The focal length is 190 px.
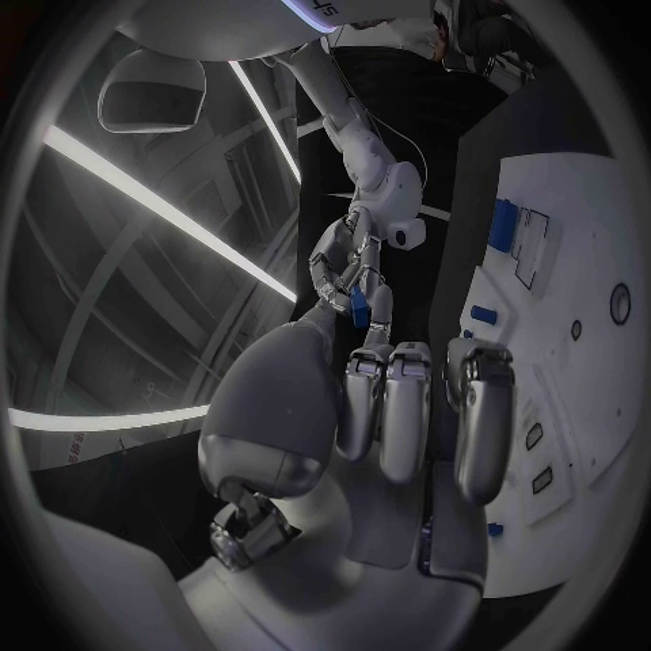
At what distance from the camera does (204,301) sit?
82.82 inches

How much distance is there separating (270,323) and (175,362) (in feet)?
5.060

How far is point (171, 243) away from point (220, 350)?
126.3cm

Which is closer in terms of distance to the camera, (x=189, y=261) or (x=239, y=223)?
(x=189, y=261)

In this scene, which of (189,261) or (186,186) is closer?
(186,186)

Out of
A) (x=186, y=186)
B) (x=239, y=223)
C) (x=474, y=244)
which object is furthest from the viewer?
(x=239, y=223)

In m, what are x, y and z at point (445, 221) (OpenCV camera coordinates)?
(0.827, -0.589, 1.063)

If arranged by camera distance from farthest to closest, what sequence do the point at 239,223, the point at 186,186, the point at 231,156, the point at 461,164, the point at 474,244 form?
the point at 239,223
the point at 231,156
the point at 186,186
the point at 461,164
the point at 474,244

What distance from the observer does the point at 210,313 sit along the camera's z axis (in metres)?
2.190

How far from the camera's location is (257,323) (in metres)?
2.687

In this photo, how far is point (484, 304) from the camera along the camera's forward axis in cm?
23.0

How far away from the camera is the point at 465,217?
0.389 metres

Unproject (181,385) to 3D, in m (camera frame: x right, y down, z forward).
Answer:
(-2.054, 0.671, 2.038)

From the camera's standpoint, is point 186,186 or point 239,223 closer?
point 186,186

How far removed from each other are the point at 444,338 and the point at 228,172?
2723 mm

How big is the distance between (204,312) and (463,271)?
2693 mm

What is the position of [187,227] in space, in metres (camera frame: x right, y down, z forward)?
(-1.091, -0.615, 1.108)

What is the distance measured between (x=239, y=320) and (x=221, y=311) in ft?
1.087

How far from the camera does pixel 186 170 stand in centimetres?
133.9

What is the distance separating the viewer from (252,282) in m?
2.275

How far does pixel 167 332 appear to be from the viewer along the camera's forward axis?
1837 millimetres

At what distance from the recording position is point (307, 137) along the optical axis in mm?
1181

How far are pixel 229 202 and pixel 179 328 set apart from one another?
58.88 inches
